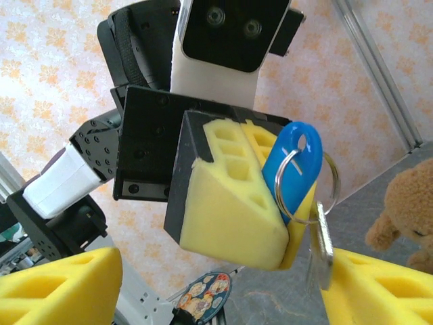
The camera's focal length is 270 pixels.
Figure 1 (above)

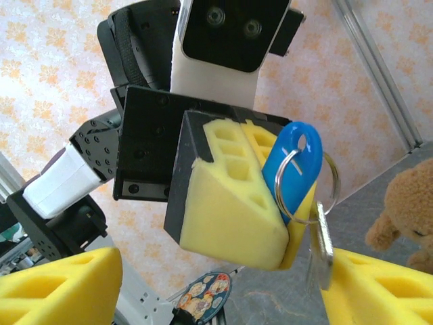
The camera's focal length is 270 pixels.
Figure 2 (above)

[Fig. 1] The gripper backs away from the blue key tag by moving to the left.
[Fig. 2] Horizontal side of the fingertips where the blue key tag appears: right
